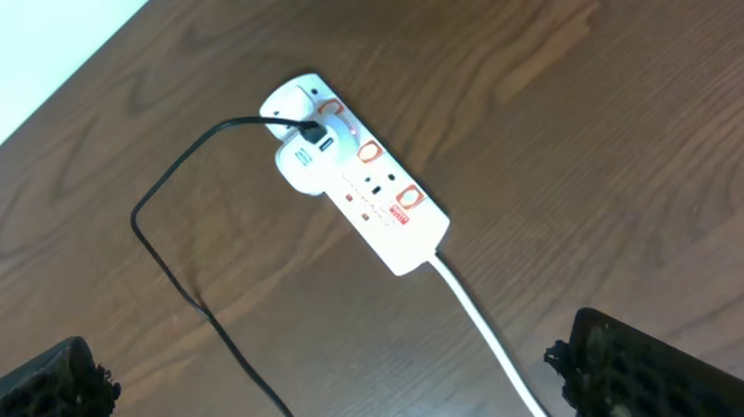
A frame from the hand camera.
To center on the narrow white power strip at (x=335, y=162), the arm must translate right.
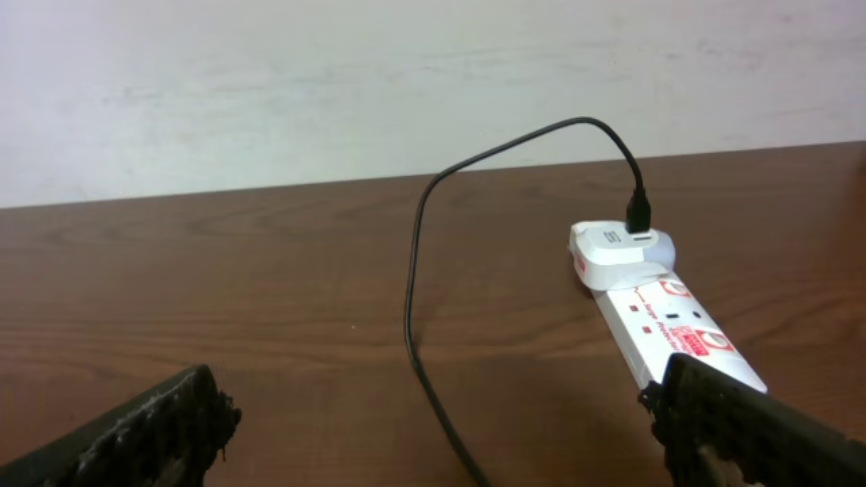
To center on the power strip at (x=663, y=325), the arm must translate right.
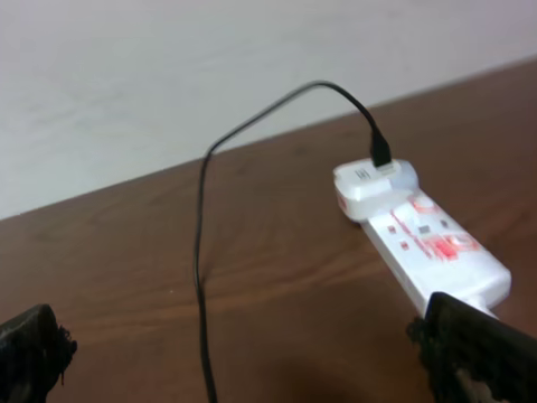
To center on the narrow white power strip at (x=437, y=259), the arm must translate right.
